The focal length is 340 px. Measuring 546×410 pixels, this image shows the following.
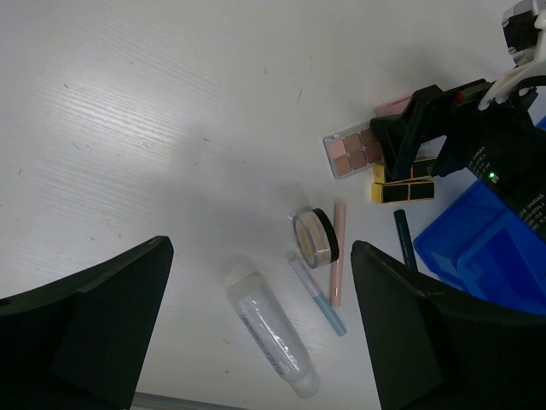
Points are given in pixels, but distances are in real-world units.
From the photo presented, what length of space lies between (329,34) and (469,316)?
36.7 centimetres

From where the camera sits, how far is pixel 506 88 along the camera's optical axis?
24.9cm

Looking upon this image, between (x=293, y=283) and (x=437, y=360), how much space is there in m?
0.337

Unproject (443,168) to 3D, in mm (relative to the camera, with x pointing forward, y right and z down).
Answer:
(313, 160, -37)

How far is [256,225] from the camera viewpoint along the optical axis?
38.1 centimetres

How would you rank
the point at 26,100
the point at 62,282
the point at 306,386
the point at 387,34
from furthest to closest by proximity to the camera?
the point at 306,386, the point at 387,34, the point at 26,100, the point at 62,282

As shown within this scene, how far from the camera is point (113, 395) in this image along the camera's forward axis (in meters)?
0.098

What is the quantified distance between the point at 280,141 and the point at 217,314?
0.692 feet

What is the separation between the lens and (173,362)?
38.5 centimetres

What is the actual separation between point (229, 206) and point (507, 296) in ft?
1.384

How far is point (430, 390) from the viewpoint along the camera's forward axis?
77 millimetres

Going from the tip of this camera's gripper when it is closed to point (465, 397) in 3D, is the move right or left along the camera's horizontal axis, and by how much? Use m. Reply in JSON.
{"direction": "right", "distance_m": 0.045}

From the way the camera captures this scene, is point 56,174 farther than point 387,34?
No

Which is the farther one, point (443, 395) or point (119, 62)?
point (119, 62)

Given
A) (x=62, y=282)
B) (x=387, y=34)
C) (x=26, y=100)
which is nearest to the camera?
(x=62, y=282)

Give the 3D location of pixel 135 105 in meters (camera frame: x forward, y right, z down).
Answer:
(0.330, -0.136, -0.101)

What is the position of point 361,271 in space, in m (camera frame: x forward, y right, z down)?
(0.136, 0.036, 0.026)

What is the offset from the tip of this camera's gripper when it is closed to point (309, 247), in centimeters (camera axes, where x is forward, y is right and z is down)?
(20.1, 4.4, 2.4)

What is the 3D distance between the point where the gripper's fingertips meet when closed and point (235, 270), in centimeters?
24.4

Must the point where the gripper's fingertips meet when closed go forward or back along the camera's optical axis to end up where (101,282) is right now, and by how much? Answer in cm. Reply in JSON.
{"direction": "back", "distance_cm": 5.8}

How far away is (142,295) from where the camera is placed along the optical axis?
118mm

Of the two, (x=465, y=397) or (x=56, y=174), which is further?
(x=56, y=174)

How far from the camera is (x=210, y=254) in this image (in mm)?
374

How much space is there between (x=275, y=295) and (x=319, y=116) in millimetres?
215

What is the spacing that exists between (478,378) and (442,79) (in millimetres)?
430

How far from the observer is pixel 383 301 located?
109 mm

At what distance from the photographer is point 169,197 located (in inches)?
13.88
